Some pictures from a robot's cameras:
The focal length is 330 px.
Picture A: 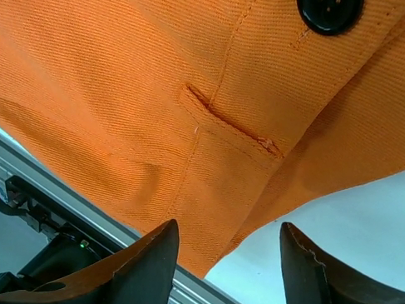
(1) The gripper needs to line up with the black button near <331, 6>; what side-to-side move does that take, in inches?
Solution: right by 1.3
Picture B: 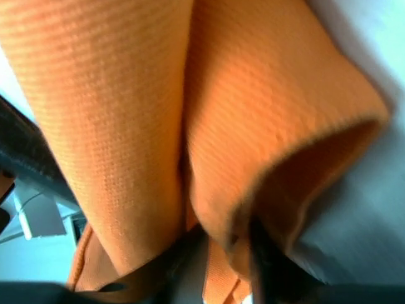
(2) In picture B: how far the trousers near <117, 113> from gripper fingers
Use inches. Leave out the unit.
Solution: 3.6
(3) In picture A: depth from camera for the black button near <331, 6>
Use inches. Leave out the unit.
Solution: 3.7
